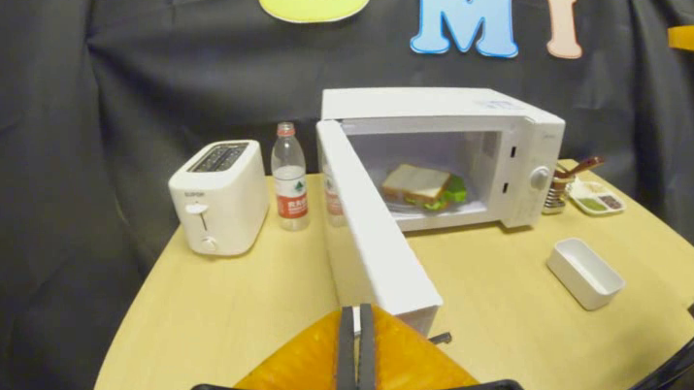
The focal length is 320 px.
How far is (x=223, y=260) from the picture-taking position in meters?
0.528

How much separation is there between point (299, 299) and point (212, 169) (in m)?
0.288

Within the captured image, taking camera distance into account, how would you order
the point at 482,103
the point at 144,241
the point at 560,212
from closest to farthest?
the point at 482,103
the point at 560,212
the point at 144,241

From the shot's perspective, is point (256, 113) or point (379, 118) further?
point (256, 113)

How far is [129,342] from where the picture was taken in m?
0.326

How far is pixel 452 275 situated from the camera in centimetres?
49.7

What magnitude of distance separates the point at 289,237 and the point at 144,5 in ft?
2.602

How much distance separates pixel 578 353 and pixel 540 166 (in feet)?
1.274

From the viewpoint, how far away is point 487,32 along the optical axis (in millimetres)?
730

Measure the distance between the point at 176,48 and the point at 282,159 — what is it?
48.2cm

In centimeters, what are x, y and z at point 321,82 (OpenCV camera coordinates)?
(-6.7, -32.8, 75.3)

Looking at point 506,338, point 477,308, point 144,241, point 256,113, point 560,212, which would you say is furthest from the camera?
point 144,241

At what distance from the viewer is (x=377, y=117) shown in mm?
448

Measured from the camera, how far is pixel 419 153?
66.8cm

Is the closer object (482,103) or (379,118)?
(379,118)

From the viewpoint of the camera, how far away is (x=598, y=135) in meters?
0.856

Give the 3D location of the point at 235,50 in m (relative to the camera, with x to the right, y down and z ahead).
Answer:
(-0.287, -0.406, 0.668)

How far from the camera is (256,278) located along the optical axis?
492 mm

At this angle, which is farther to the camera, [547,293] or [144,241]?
[144,241]

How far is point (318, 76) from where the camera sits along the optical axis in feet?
2.442

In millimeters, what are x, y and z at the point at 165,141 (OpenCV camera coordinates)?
(-501, -157, 737)

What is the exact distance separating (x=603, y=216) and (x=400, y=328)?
793mm

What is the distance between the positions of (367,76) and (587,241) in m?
0.723
